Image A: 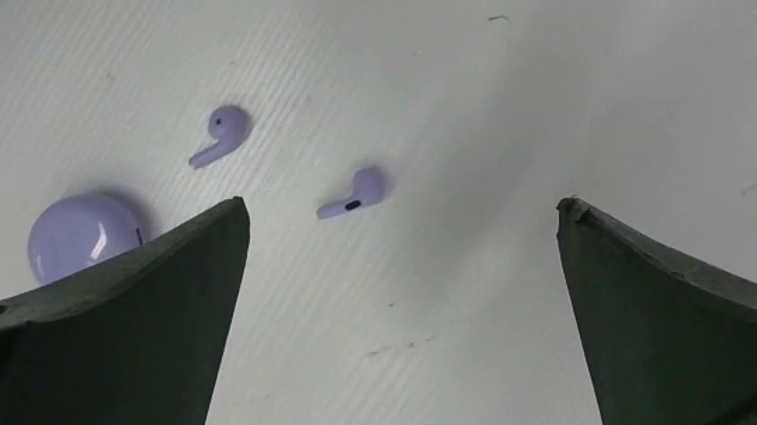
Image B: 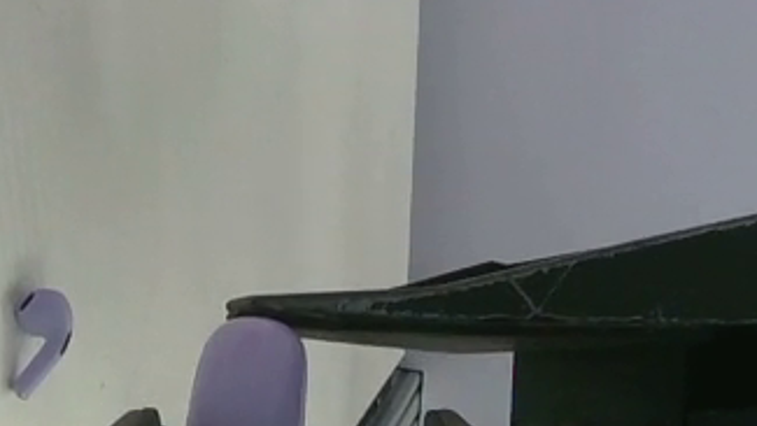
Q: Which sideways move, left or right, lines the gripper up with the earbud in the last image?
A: Left.
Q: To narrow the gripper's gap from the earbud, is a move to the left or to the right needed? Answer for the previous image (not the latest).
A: Left.
